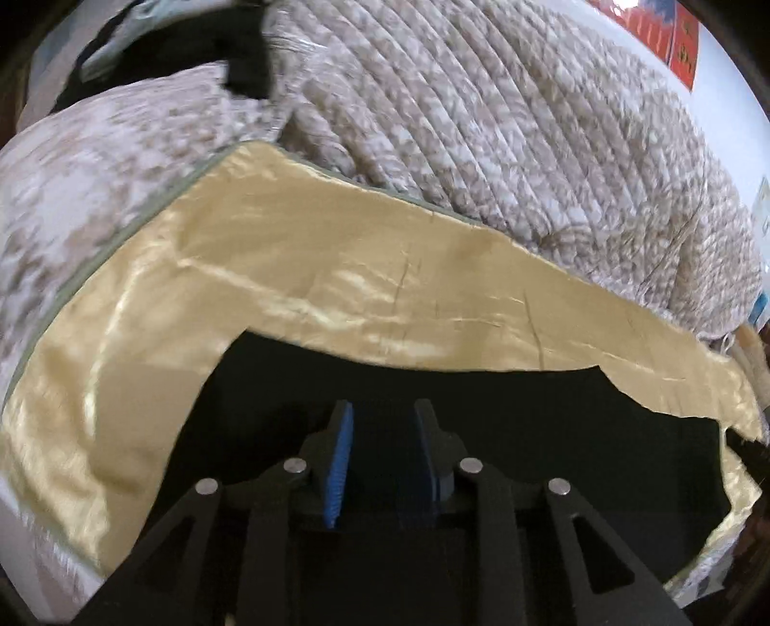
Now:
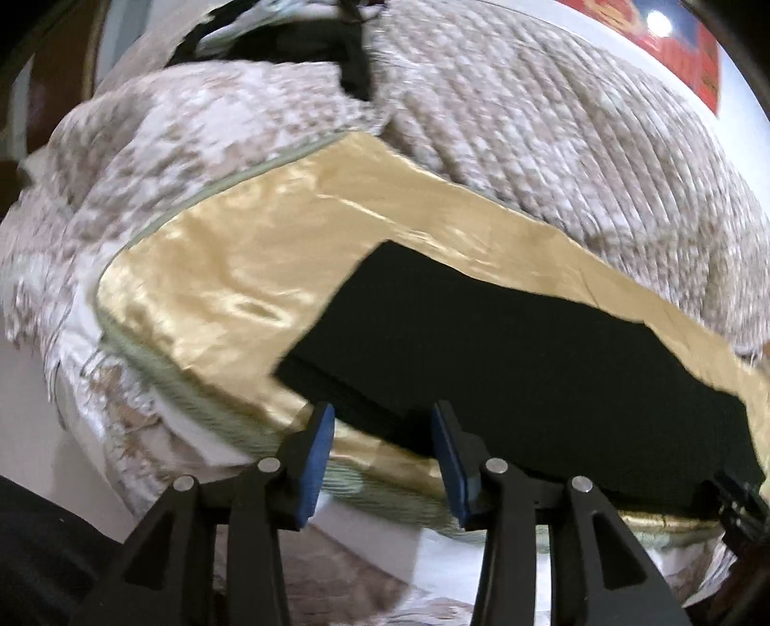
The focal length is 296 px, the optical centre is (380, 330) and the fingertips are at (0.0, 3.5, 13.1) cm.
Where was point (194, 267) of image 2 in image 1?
[56, 427]
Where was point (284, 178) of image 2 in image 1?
[139, 250]
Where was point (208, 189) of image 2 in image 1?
[60, 298]
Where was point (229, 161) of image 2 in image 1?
[75, 253]
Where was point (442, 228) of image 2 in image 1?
[331, 280]
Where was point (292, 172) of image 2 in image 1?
[149, 237]
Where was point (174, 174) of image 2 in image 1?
[28, 286]
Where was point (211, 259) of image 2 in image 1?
[68, 407]
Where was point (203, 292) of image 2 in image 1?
[67, 462]
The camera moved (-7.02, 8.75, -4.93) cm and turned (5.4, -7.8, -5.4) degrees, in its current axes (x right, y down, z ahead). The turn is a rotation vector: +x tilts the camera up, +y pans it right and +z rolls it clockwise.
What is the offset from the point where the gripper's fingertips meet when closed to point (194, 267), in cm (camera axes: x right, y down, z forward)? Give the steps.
In image 1: (56, 427)
Lens distortion: too large to triangulate
Depth by eye: about 15.3 cm
Right of the camera: about -11.4 cm
Down from the camera: about -3.8 cm
From the fingertips = (right, down, depth) - fingertips = (-11.4, -3.8, 15.3) - (0.0, 3.5, 13.1) = (-11.4, -7.3, 2.2) cm
Is that point where the fingertips would close? no
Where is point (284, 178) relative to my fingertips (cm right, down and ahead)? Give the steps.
In image 1: (139, 250)
Lens distortion: noticeable, but triangulation still works here
Without the rotation = (139, 250) rotated by (-5.4, 7.8, 5.4) degrees = (210, 267)
Parallax in y = 267 - 178 = 89 px
Pixels from centre = 267 - 330 = -63 px
Depth = (focal length * move down - pixels from centre * move ahead) / parallax = (296 * 8.75 - (-63) * (-4.93)) / 89 = (2590 - 310.59) / 89 = 2279.41 / 89 = 25.6 cm
Right of the camera: about -9.6 cm
Down from the camera: about -15.1 cm
From the fingertips = (right, down, depth) - fingertips = (-9.6, -15.1, 25.6) - (0.0, 3.5, 13.1) = (-9.6, -18.6, 12.5) cm
Is that point where the fingertips would close? no
